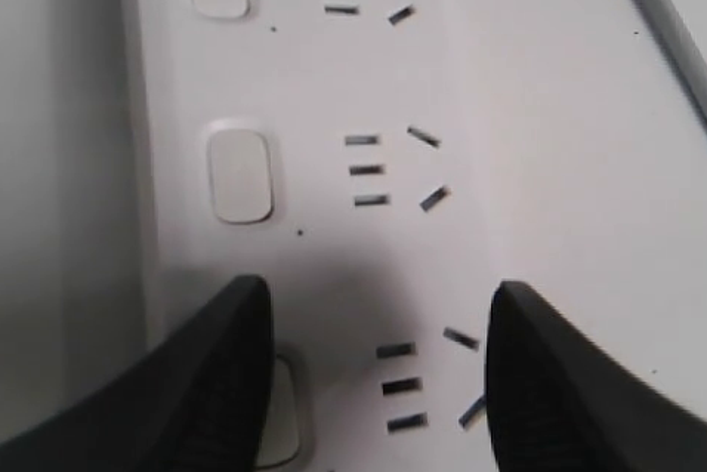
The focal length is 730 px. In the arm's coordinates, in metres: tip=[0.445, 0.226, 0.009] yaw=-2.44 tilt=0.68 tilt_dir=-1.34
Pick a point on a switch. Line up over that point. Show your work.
Switch: at (286, 413)
Spot straight below the gripper: (361, 371)
Error right in the picture ≈ -0.014 m
Error up in the picture ≈ -0.007 m
Picture right, in the arm's axes = (cos(yaw), sin(yaw)) = (cos(-2.44), sin(-2.44)) = (-0.764, -0.645)
Picture up, in the arm's axes = (-sin(yaw), cos(yaw)) = (0.645, -0.764)
Move = error right × picture right + error up × picture up = -0.014 × (-0.764, -0.645) + (-0.007) × (0.645, -0.764) = (0.006, 0.014) m
Target = tip + move = (0.445, 0.226) + (0.006, 0.014) = (0.451, 0.240) m
Distance to move = √(0.006² + 0.014²) = 0.015 m
Lined up to begin with (within 0.02 m)? 0.015 < 0.02, so yes
